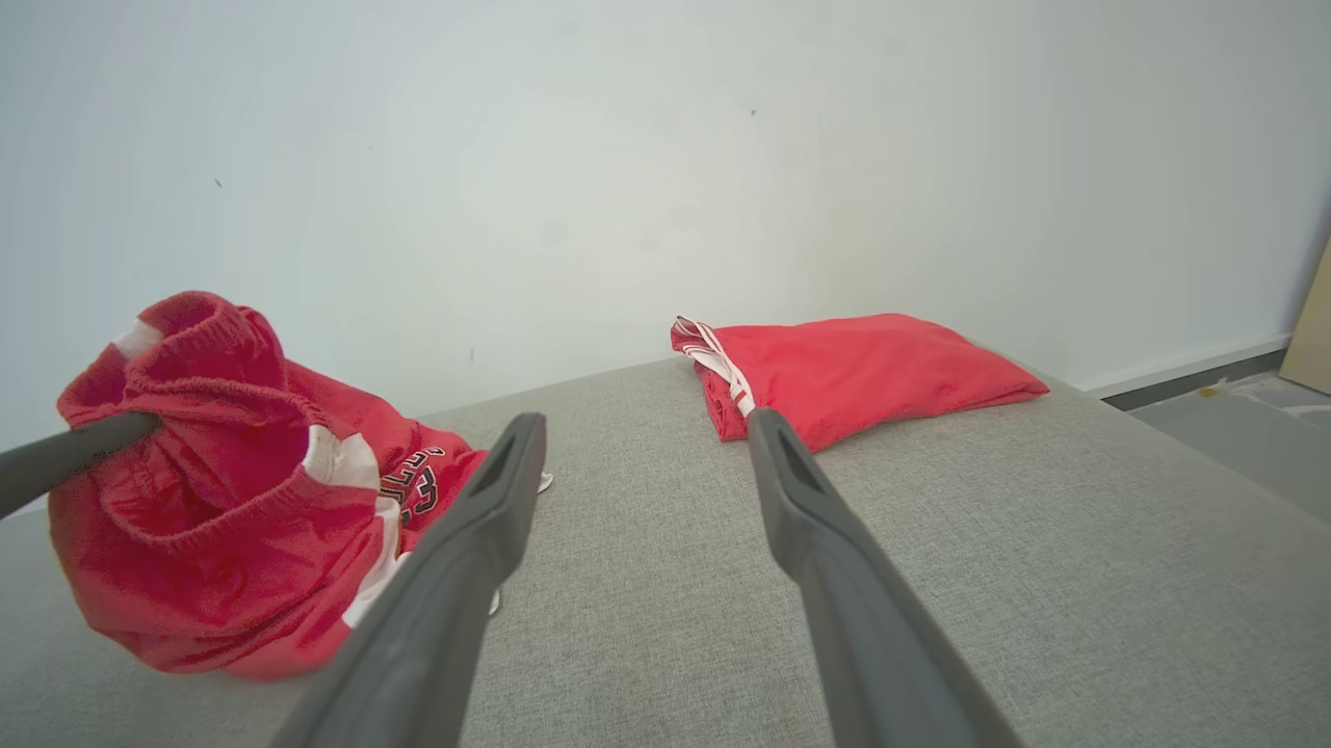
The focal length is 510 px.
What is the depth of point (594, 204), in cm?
56.5
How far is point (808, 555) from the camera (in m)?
0.081
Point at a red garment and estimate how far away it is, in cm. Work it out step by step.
Position in the image: (857, 372)
Edges: (703, 384), (1037, 379)
Size in pixels = √((1037 - 703)² + (384 - 379)²) = 334 px
True size ≈ 22.1 cm
Distance = focal length · true size / size in pixels = 510 · 22.1 / 334 = 33.7 cm
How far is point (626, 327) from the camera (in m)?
0.628
